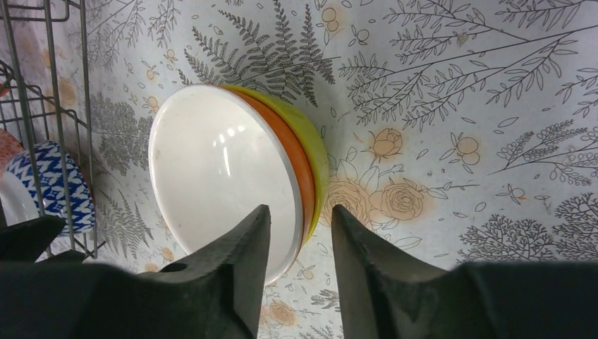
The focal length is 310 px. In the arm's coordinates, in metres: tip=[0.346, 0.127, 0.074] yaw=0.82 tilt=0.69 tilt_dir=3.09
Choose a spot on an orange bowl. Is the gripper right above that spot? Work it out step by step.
Orange bowl: pixel (293, 148)
Where the gripper would land: (302, 208)
Gap right in the image ~ -0.006 m
Gap up in the image ~ 0.029 m
Image right, in the arm's axes = (cos(yaw), sin(yaw)) = (cos(0.82), sin(0.82)) = (0.682, 0.731)
Image up, in the arm's axes = (-sin(yaw), cos(yaw)) = (-0.731, 0.682)
Move = gap right * image right + gap up * image up = -0.006 * (0.682, 0.731) + 0.029 * (-0.731, 0.682) = (-0.025, 0.015) m
New position = tip + move = (0.346, 0.127) + (-0.025, 0.015) = (0.321, 0.142) m
Length of the move = sqrt((-0.025)**2 + 0.015**2) = 0.029 m
Lined up (within 0.02 m)? 0.029 >= 0.02, so no
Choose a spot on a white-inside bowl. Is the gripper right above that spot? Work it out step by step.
White-inside bowl: pixel (221, 169)
Where the gripper would land: (302, 208)
Gap right in the image ~ -0.087 m
Gap up in the image ~ -0.006 m (as if seen from straight overhead; perspective puts the point's pixel above the landing spot)
Image right, in the arm's axes = (cos(yaw), sin(yaw)) = (cos(0.82), sin(0.82)) = (0.682, 0.731)
Image up, in the arm's axes = (-sin(yaw), cos(yaw)) = (-0.731, 0.682)
Move = gap right * image right + gap up * image up = -0.087 * (0.682, 0.731) + (-0.006) * (-0.731, 0.682) = (-0.055, -0.068) m
New position = tip + move = (0.346, 0.127) + (-0.055, -0.068) = (0.291, 0.059) m
Length of the move = sqrt((-0.055)**2 + (-0.068)**2) = 0.087 m
Lined up (within 0.02 m)? 0.087 >= 0.02, so no
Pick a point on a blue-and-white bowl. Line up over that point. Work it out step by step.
Blue-and-white bowl: pixel (19, 167)
Where the gripper would land: (302, 208)
Gap right in the image ~ -0.327 m
Gap up in the image ~ -0.032 m (as if seen from straight overhead; perspective puts the point's pixel above the landing spot)
Image right, in the arm's axes = (cos(yaw), sin(yaw)) = (cos(0.82), sin(0.82)) = (0.682, 0.731)
Image up, in the arm's axes = (-sin(yaw), cos(yaw)) = (-0.731, 0.682)
Move = gap right * image right + gap up * image up = -0.327 * (0.682, 0.731) + (-0.032) * (-0.731, 0.682) = (-0.200, -0.261) m
New position = tip + move = (0.346, 0.127) + (-0.200, -0.261) = (0.146, -0.134) m
Length of the move = sqrt((-0.200)**2 + (-0.261)**2) = 0.329 m
Lined up already (within 0.02 m)? 0.329 >= 0.02, so no
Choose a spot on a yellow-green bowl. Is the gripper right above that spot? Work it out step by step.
Yellow-green bowl: pixel (295, 119)
Where the gripper would land: (302, 208)
Gap right in the image ~ -0.019 m
Gap up in the image ~ 0.037 m
Image right, in the arm's axes = (cos(yaw), sin(yaw)) = (cos(0.82), sin(0.82)) = (0.682, 0.731)
Image up, in the arm's axes = (-sin(yaw), cos(yaw)) = (-0.731, 0.682)
Move = gap right * image right + gap up * image up = -0.019 * (0.682, 0.731) + 0.037 * (-0.731, 0.682) = (-0.040, 0.011) m
New position = tip + move = (0.346, 0.127) + (-0.040, 0.011) = (0.306, 0.138) m
Length of the move = sqrt((-0.040)**2 + 0.011**2) = 0.041 m
Lined up (within 0.02 m)? 0.041 >= 0.02, so no
